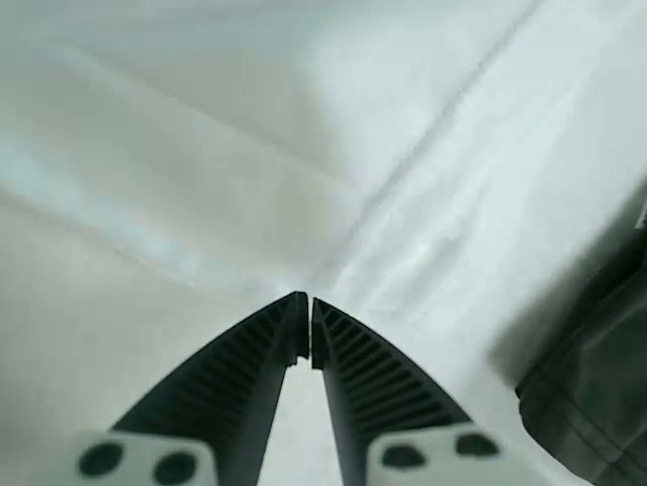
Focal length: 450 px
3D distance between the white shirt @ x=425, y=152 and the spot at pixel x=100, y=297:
0.12m
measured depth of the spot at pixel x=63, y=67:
0.13m
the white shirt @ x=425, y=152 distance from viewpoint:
0.15m
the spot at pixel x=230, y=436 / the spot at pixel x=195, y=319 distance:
0.08m
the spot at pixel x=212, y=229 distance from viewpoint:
0.15m
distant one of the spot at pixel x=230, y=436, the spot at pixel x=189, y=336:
The spot at pixel x=189, y=336
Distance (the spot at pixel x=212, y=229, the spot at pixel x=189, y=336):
0.04m
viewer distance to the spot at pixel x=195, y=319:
0.16m
